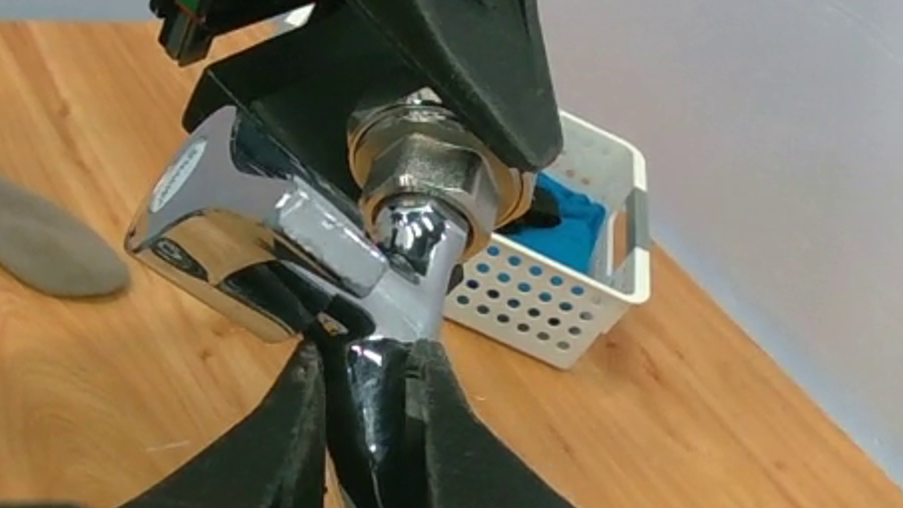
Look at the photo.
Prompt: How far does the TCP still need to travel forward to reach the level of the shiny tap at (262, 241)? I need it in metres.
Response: 0.006 metres.

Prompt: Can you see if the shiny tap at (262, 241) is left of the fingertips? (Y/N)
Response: Y.

